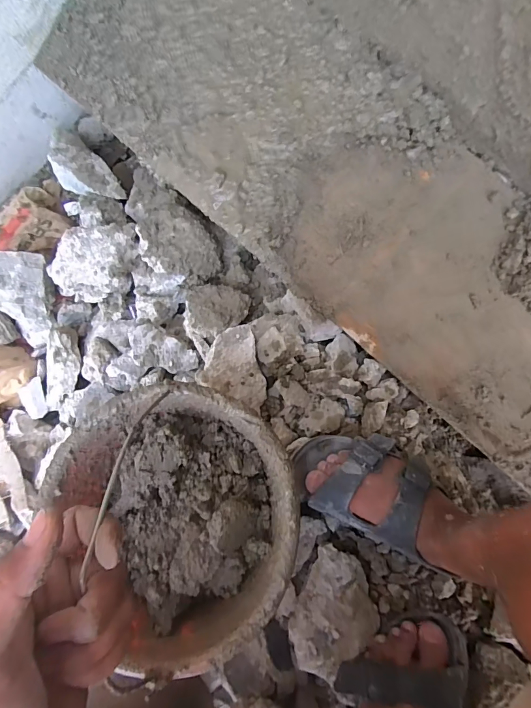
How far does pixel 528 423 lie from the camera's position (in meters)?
0.533

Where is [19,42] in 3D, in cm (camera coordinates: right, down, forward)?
(-39.9, -50.6, 62.7)

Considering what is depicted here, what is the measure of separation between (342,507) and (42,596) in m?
0.319

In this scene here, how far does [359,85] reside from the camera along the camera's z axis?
545 millimetres

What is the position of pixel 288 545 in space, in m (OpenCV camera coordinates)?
(0.020, 0.167, 0.337)

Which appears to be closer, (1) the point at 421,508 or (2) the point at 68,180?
(1) the point at 421,508

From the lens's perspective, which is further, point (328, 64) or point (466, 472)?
point (466, 472)

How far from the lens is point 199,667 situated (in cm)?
32.2

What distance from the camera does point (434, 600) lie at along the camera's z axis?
48.2 cm

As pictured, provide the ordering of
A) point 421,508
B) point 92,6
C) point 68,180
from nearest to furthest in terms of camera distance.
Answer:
point 421,508 < point 92,6 < point 68,180

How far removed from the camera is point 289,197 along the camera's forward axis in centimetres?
55.8

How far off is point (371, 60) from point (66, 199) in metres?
0.644

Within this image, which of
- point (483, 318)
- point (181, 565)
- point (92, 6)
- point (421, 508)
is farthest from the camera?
point (92, 6)

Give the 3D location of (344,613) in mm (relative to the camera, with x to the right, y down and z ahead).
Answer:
(90, 296, 440)

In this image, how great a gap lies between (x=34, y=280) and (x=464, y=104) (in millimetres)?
718

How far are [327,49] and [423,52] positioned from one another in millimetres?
136

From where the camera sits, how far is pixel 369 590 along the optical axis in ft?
1.567

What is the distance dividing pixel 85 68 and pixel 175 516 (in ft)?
2.243

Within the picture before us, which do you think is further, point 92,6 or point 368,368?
point 92,6

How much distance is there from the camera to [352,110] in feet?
1.801

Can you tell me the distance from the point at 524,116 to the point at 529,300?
0.234m

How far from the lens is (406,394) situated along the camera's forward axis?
56.5 cm

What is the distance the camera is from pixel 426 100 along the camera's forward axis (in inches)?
21.09
